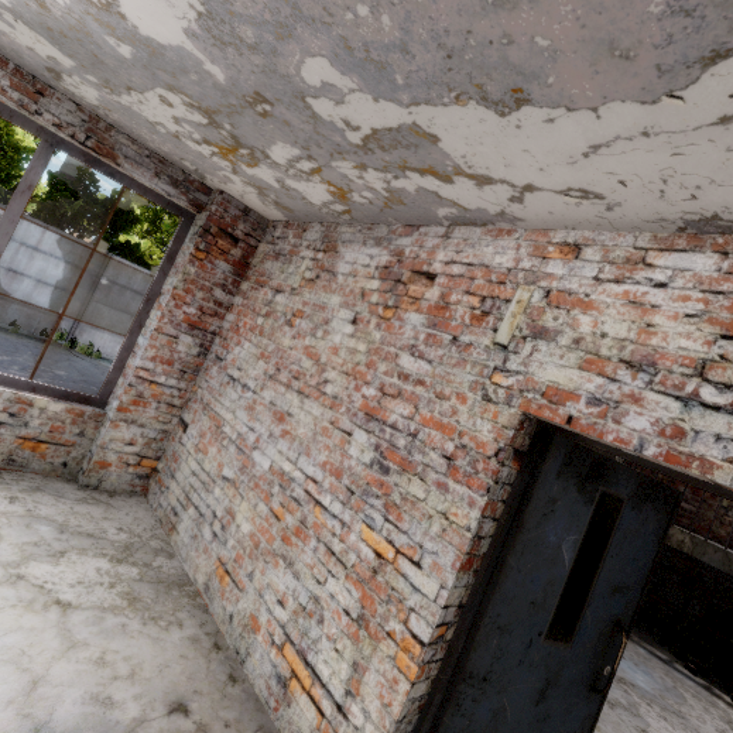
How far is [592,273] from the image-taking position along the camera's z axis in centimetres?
220

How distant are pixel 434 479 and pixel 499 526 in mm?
403

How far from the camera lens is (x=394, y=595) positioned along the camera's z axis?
242 cm

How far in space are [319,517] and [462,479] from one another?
1.09 m

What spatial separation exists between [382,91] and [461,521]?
205 centimetres

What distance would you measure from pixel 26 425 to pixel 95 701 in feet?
9.05

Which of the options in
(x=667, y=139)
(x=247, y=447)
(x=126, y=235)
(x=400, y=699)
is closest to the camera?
(x=667, y=139)

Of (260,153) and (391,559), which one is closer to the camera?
(391,559)

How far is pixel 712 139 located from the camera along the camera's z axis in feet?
4.61

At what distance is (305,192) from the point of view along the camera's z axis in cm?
359

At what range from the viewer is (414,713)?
2.29 metres

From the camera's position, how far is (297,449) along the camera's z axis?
132 inches

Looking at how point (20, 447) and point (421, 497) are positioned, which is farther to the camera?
point (20, 447)

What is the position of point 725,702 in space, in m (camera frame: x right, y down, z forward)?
(4.73, 4.42, 5.89)

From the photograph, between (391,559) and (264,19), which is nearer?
(264,19)

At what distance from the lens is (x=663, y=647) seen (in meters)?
7.09

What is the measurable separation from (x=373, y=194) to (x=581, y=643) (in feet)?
10.0

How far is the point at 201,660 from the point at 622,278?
10.9 feet

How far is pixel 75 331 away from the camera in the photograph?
17.0 meters

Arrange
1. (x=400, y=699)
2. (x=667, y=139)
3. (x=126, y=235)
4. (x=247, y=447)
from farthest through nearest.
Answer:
(x=126, y=235) → (x=247, y=447) → (x=400, y=699) → (x=667, y=139)

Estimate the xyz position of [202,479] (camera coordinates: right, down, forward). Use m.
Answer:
(-1.45, 1.00, 4.14)

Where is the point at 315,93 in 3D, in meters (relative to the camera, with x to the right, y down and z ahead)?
(-0.24, -1.32, 2.16)

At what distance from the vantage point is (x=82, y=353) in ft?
54.4
